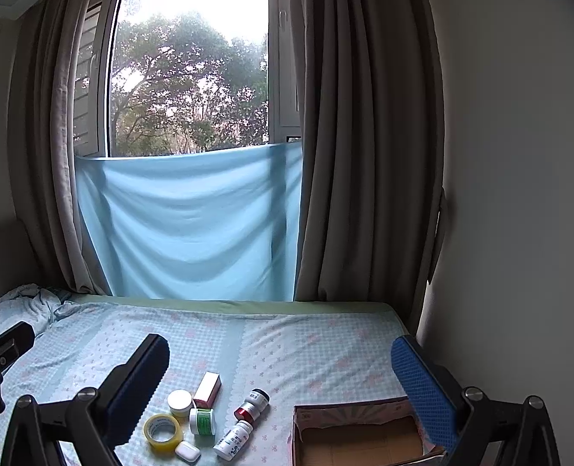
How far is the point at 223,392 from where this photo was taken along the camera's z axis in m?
0.610

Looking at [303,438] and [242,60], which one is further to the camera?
[242,60]

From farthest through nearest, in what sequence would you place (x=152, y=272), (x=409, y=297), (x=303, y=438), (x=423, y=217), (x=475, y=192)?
(x=152, y=272)
(x=409, y=297)
(x=423, y=217)
(x=475, y=192)
(x=303, y=438)

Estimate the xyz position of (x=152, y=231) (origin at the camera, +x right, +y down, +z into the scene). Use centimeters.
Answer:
(-66.8, -1.9, 118.8)

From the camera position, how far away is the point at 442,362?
0.793m

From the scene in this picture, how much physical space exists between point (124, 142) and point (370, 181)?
1.168 meters

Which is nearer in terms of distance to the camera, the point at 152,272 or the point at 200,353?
the point at 200,353

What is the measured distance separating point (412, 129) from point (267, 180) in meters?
0.635

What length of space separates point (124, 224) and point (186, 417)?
102.2cm

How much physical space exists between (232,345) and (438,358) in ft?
2.619

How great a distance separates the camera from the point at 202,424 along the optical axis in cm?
45.8

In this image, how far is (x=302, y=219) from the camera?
3.281 feet

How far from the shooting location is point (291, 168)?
112.0 centimetres

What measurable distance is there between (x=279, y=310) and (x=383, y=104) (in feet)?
2.853

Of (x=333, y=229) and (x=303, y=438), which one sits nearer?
(x=303, y=438)

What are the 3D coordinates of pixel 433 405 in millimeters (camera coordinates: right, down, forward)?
(55, 61, 69)

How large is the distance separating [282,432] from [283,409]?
74 millimetres

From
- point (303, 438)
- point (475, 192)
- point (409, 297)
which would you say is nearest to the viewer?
point (303, 438)

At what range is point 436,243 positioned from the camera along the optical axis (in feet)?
2.942

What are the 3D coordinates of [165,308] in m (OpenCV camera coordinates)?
(-0.499, 0.300, 0.963)

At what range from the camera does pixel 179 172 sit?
111.5 cm

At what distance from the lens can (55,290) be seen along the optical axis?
0.968 metres

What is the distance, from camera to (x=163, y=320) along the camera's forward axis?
89.5 centimetres
